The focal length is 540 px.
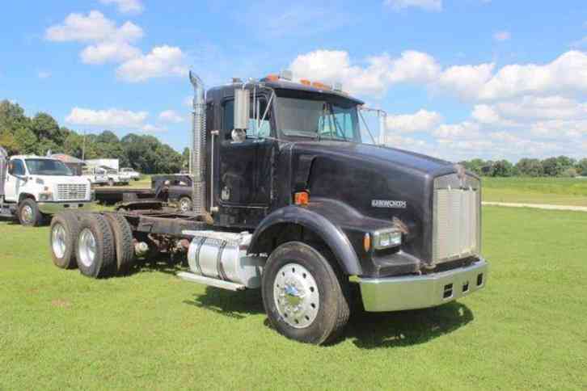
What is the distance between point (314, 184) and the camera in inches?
225

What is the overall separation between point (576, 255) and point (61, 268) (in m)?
10.1

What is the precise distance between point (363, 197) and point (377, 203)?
17cm

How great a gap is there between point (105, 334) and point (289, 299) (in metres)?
1.92

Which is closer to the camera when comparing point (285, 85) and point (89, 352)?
point (89, 352)

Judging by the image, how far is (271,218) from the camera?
5.48 meters

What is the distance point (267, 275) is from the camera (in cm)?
555

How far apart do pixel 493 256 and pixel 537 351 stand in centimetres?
597

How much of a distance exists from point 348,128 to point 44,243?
8.51 metres

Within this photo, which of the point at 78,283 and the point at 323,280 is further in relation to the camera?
the point at 78,283

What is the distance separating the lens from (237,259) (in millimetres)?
5988

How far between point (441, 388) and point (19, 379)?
335 cm

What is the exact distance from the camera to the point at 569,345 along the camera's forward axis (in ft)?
17.6

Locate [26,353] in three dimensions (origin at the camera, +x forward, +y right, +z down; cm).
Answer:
(484, -241, 143)

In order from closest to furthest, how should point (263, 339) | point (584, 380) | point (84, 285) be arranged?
point (584, 380), point (263, 339), point (84, 285)

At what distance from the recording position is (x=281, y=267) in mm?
5438

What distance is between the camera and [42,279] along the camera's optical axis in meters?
7.91

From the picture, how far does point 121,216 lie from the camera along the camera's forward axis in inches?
330

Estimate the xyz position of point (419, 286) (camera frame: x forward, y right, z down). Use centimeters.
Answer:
(479, 112, 81)

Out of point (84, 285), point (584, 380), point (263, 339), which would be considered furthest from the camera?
point (84, 285)

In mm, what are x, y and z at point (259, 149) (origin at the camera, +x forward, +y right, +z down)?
(6207, -389, -529)

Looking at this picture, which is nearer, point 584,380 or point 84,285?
point 584,380

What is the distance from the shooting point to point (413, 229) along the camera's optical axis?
16.4ft
